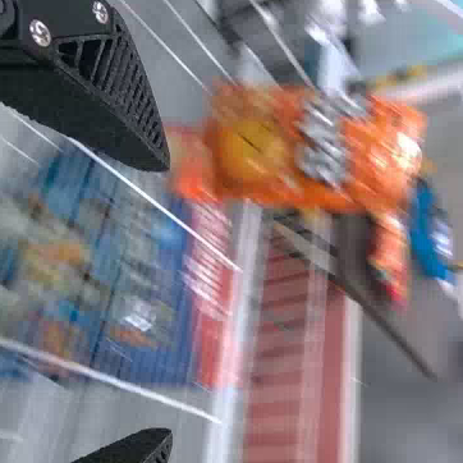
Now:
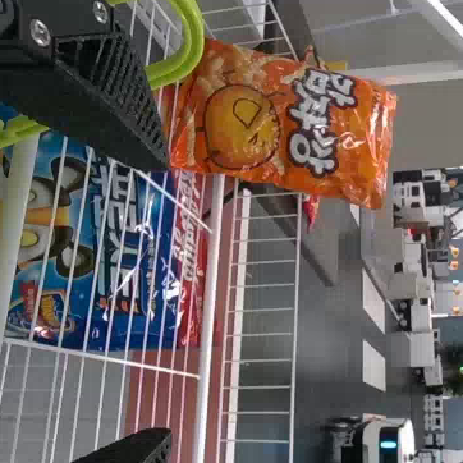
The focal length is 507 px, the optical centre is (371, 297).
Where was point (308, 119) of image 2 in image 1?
[319, 135]
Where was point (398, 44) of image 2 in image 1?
out of view
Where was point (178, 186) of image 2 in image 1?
[199, 221]
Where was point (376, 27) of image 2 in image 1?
[457, 125]
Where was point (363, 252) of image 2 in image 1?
out of view
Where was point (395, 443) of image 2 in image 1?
out of view
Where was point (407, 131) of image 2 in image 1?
out of view
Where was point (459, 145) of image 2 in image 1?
out of view
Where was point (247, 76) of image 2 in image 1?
[260, 106]
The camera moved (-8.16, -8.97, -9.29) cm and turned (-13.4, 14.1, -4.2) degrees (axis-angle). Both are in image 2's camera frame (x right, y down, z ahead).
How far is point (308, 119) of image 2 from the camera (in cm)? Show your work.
Same point in image 1: (319, 135)
Lens distortion: small
With the camera's turn undone = (319, 135) rotated by (13.4, -14.1, 4.2) degrees = (192, -34)
Shift in y = -34 - 119 = -153 px
Pixels from centre = -34 - 297 = -331 px
Depth = (focal length · move down - pixels from centre · move ahead) / shift = (507 · (-8.97) - (-331) · (-9.29)) / (-153) = (-4547.79 - 3074.99) / (-153) = -7622.78 / (-153) = 49.8 cm
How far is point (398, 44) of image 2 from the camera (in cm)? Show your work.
Same point in image 1: out of view, so can't triangulate
Estimated depth ≈ 188.0 cm
